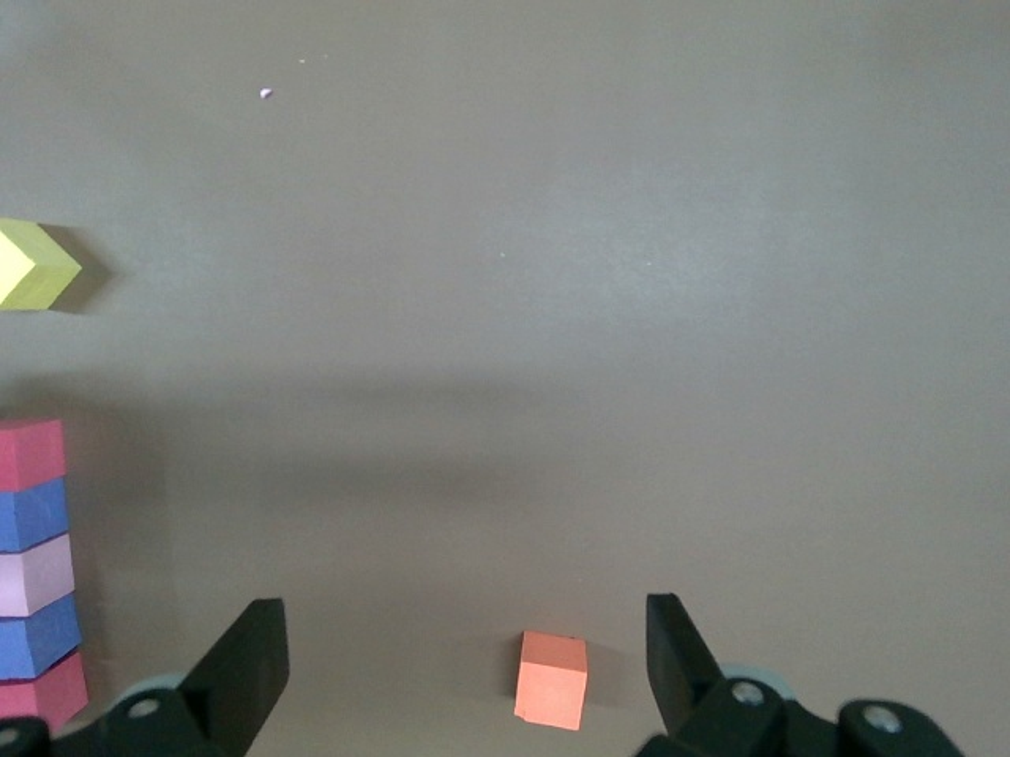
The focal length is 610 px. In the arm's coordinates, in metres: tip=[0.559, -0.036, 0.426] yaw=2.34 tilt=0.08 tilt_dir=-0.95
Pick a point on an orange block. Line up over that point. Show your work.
Orange block: pixel (553, 669)
Spot straight below the gripper: (530, 397)
Offset right in the image ≈ 0.022 m
Offset up in the image ≈ -0.246 m
Image right, in the arm's axes = (cos(yaw), sin(yaw)) = (cos(2.34), sin(2.34)) = (-0.696, 0.718)
Image up, in the arm's axes = (-sin(yaw), cos(yaw)) = (-0.718, -0.696)
Move = offset right × image right + offset up × image up = 0.022 × (-0.696, 0.718) + (-0.246) × (-0.718, -0.696) = (0.161, 0.187) m
Goal = tip + move = (0.559, -0.036) + (0.161, 0.187) = (0.720, 0.151) m
Distance to move = √(0.161² + 0.187²) = 0.247 m
Already lined up (within 0.02 m)? 0.247 ≥ 0.02, so no
